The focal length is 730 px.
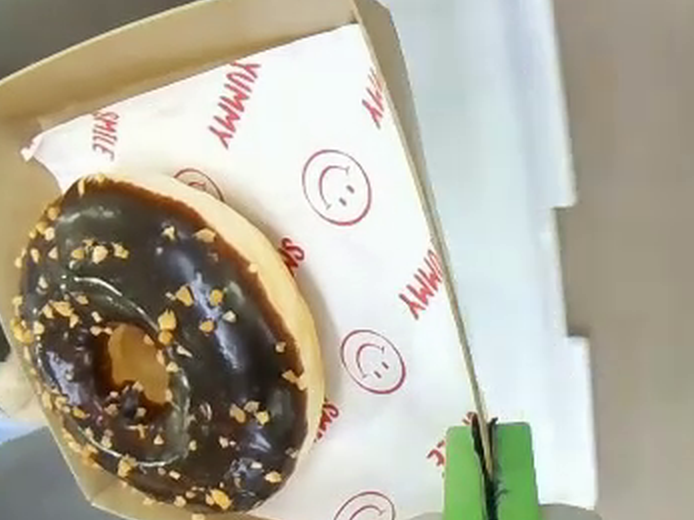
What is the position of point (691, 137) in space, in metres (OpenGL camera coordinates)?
(0.220, 0.080, -0.426)

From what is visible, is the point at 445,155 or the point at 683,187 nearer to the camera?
the point at 683,187

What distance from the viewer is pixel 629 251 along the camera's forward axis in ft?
1.545

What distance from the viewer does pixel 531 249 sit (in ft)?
1.615

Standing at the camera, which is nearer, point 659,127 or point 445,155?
point 659,127

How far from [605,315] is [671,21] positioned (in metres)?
0.212

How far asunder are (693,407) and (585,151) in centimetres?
21.6

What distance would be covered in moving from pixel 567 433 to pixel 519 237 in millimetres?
162

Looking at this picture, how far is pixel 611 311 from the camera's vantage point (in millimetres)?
492

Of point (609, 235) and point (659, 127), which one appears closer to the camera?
point (659, 127)

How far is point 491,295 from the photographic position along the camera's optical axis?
517 mm

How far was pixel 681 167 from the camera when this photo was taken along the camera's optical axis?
43.6 cm

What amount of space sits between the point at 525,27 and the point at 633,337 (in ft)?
0.771

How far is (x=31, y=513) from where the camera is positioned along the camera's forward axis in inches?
105.21

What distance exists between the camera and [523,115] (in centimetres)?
45.8

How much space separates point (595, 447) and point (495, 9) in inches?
13.05

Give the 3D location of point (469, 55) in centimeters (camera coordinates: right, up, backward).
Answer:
(7.8, 13.4, -45.5)

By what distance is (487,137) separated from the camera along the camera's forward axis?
47.3 centimetres

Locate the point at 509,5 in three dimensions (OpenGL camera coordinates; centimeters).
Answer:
(10.0, 16.1, -42.9)

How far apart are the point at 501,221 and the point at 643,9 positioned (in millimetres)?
174

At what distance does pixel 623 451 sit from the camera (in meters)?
0.534
